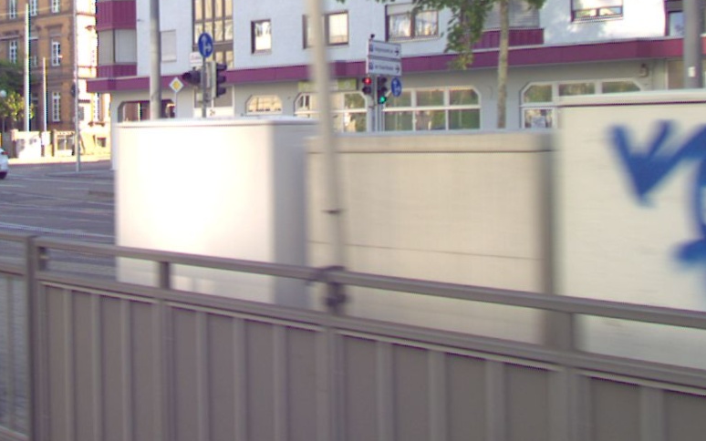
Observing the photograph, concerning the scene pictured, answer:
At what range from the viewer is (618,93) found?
27.8m

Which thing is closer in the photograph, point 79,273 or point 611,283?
point 611,283

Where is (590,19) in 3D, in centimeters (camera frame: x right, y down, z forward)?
(677, -574, 2783)

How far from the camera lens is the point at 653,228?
2450 millimetres

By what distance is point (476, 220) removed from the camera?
2.71 m

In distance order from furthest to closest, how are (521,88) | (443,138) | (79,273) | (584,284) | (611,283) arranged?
(443,138), (521,88), (79,273), (611,283), (584,284)

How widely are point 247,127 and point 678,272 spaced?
3261cm

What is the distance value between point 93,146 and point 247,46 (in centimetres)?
3834

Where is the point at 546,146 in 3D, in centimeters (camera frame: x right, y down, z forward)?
(569, -223, 2902)

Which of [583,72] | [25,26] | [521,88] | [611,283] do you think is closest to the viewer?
[611,283]

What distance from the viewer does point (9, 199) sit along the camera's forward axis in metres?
27.3

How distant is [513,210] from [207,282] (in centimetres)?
825

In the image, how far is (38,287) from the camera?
9.29 meters

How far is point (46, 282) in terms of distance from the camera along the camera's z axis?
9.50 meters

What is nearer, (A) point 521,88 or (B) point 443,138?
(A) point 521,88

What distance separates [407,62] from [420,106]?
4.85 feet

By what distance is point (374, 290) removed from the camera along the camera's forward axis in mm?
10018

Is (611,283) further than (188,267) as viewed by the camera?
No

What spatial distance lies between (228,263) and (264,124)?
74.5ft

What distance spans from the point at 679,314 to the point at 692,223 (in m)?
6.78

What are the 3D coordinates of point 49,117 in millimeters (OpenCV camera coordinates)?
(-23735, -7687, 68565)

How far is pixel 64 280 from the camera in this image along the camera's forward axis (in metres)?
10.7

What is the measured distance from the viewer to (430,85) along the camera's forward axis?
30572 millimetres
